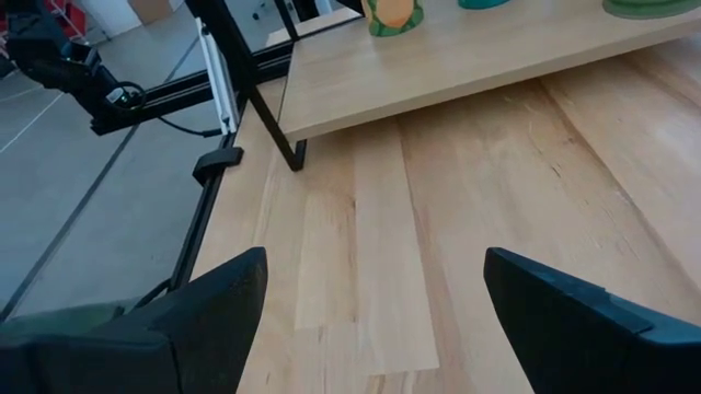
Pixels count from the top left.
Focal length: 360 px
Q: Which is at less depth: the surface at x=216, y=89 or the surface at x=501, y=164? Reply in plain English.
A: The surface at x=501, y=164 is closest.
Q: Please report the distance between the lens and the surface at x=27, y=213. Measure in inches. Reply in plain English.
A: Looks like 86.0 in.
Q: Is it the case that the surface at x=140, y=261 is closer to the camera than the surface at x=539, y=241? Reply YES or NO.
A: NO
